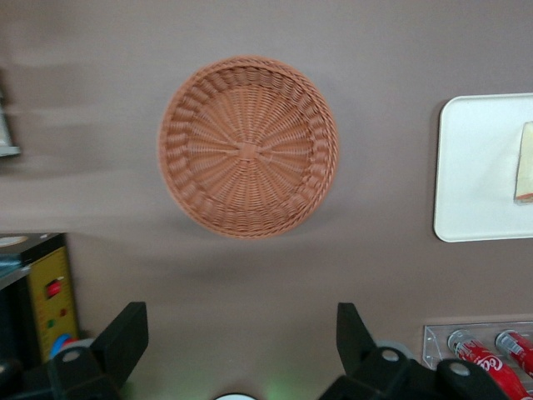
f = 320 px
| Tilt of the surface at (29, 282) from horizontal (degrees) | 88° |
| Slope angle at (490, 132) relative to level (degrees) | 0° |
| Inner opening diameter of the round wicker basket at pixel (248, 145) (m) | 0.273 m |
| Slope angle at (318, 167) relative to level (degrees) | 51° |
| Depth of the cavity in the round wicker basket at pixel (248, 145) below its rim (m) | 0.048 m |
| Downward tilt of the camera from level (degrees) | 79° |
